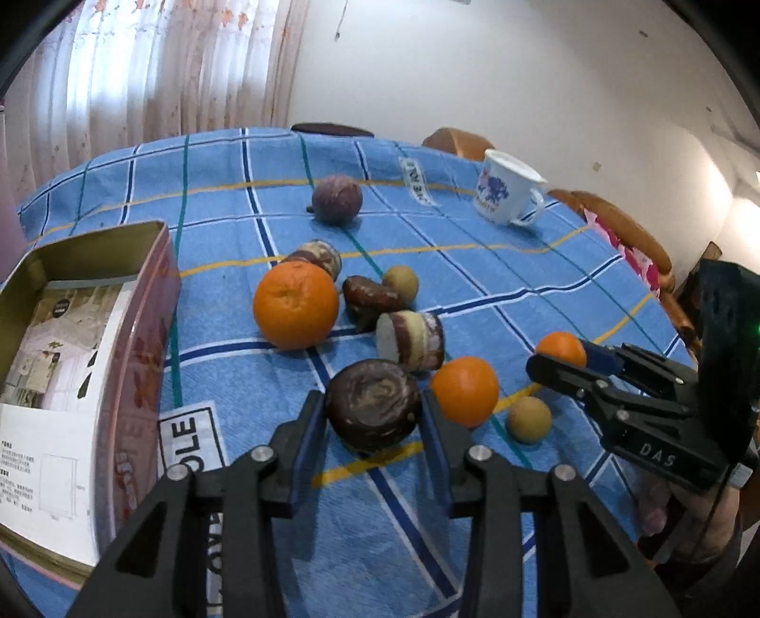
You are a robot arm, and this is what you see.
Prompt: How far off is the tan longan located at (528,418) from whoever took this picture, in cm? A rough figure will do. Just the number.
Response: 13

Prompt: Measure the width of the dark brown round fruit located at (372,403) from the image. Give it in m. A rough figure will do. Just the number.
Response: 0.04

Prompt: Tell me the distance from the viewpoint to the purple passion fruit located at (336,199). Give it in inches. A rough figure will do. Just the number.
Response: 10

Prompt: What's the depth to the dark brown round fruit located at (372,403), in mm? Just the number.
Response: 107

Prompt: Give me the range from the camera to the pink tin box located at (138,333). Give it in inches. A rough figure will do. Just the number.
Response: 4

